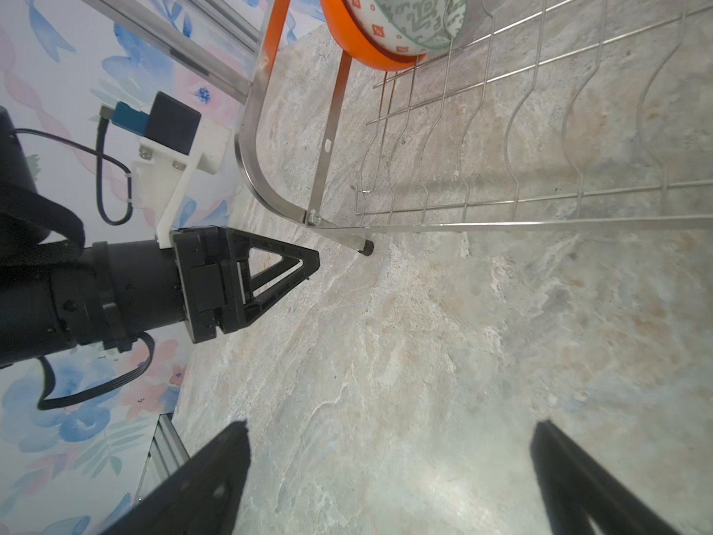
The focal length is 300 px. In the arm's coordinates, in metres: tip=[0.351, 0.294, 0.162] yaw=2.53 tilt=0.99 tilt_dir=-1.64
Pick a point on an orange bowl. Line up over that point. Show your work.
Orange bowl: pixel (356, 43)
Spot straight below the gripper: (520, 405)
Offset right in the image ~ -0.055 m
Offset up in the image ~ 0.244 m
Image right, in the arm's axes = (cos(yaw), sin(yaw)) = (cos(2.53), sin(2.53)) = (-0.819, 0.574)
Image up, in the arm's axes = (-sin(yaw), cos(yaw)) = (-0.574, -0.819)
Move = offset right * image right + offset up * image up = -0.055 * (-0.819, 0.574) + 0.244 * (-0.574, -0.819) = (-0.095, -0.231) m
Goal = tip + move = (0.351, 0.294) + (-0.095, -0.231) = (0.256, 0.063) m
Length of the move = sqrt((-0.095)**2 + (-0.231)**2) = 0.250 m
Already lined up (within 0.02 m)? 0.250 >= 0.02, so no
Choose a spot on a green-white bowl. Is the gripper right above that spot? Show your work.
Green-white bowl: pixel (430, 22)
Spot straight below the gripper: (520, 405)
Offset right in the image ~ -0.009 m
Offset up in the image ~ 0.266 m
Image right, in the arm's axes = (cos(yaw), sin(yaw)) = (cos(2.53), sin(2.53)) = (-0.819, 0.574)
Image up, in the arm's axes = (-sin(yaw), cos(yaw)) = (-0.574, -0.819)
Move = offset right * image right + offset up * image up = -0.009 * (-0.819, 0.574) + 0.266 * (-0.574, -0.819) = (-0.145, -0.223) m
Goal = tip + move = (0.351, 0.294) + (-0.145, -0.223) = (0.206, 0.071) m
Length of the move = sqrt((-0.145)**2 + (-0.223)**2) = 0.266 m
Lined up (within 0.02 m)? 0.266 >= 0.02, so no
